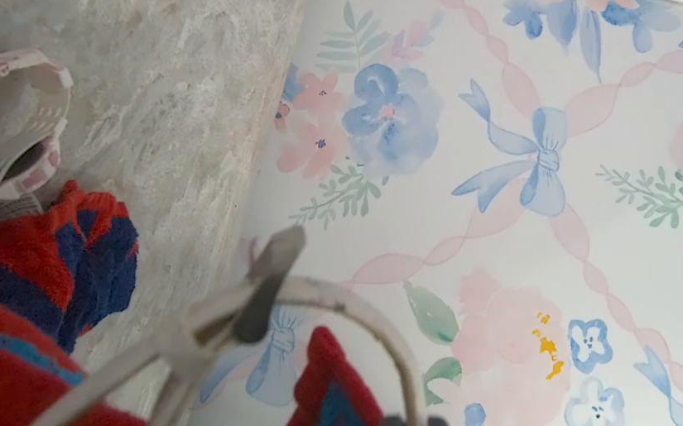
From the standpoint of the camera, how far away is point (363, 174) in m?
0.746

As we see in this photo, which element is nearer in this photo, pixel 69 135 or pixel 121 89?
pixel 69 135

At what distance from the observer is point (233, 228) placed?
0.646 m

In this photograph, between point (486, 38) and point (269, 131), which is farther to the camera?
point (486, 38)

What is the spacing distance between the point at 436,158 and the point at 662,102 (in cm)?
32.9

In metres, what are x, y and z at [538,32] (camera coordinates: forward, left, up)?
(0.739, -0.282, 0.241)

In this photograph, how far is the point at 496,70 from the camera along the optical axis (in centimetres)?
74.2

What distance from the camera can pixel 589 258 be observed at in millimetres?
709

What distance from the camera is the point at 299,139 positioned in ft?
2.469

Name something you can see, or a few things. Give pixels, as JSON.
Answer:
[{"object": "white watch", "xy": [217, 330]}]

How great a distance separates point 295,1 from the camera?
0.638m

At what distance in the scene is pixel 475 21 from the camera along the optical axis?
750mm

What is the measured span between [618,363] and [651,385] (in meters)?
0.046

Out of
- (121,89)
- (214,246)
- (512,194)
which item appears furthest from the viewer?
(512,194)

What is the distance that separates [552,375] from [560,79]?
366 mm

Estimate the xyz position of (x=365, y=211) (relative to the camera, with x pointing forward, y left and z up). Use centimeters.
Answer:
(74.2, -3.5, 0.5)

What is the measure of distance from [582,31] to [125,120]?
0.633 metres

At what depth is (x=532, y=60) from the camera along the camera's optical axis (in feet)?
2.420
